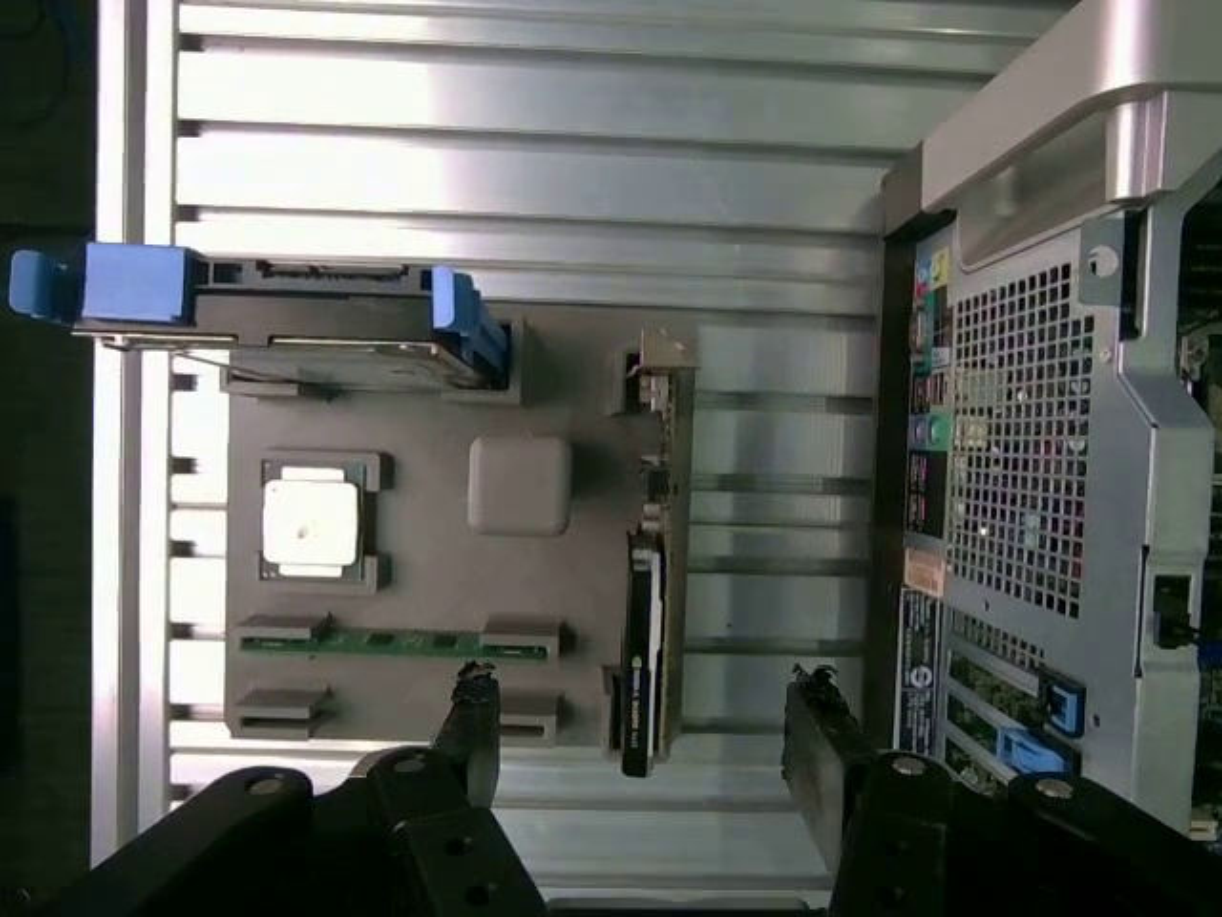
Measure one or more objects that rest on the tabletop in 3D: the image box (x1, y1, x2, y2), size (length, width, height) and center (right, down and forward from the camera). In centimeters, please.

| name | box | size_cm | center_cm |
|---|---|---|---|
| gray motherboard fixture | [10, 245, 697, 776] | [21.3, 20.1, 16.2] | [-7.4, 3.5, 28.1] |

